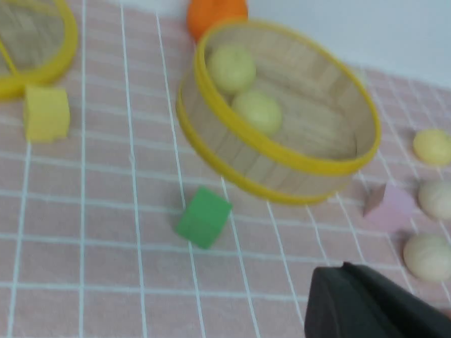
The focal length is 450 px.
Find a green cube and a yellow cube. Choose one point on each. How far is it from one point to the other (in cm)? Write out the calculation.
Green cube: pixel (199, 228), depth ≈ 39.3 cm
Yellow cube: pixel (47, 109), depth ≈ 39.5 cm
Difference across the image ≈ 16.7 cm
Depth difference = 39.5 - 39.3 = 0.2 cm
Total distance = √(difference across the image² + depth difference²) = √(16.7² + 0.2²) = 16.7 cm
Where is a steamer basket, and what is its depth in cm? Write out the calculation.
Location: (293, 167)
Edge pixels: (195, 54), (354, 173)
Size in pixels = √((354 - 195)² + (173 - 54)²) = 199 px
Actual size ≈ 20.0 cm
Depth = focal length · actual size / size in pixels = 450 · 20.0 / 199 = 45.2 cm
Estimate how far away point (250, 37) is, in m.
0.535
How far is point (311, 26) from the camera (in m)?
0.657
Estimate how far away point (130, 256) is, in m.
0.377
